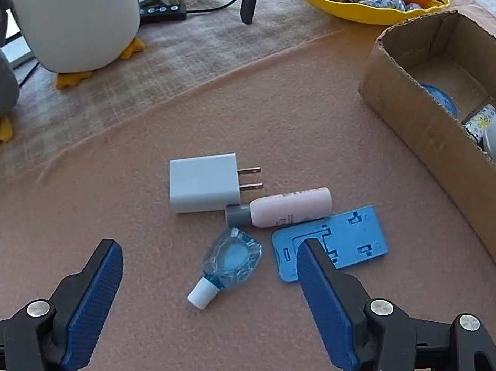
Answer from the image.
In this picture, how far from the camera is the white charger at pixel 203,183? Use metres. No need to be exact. ~0.21 m
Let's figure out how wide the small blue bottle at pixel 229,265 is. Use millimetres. ~28 mm
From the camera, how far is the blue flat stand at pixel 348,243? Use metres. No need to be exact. ~0.19 m
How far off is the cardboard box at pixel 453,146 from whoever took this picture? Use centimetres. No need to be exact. ~18 cm
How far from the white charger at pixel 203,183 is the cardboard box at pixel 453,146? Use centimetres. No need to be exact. ~18 cm
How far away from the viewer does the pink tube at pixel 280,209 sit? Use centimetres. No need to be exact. ~20 cm
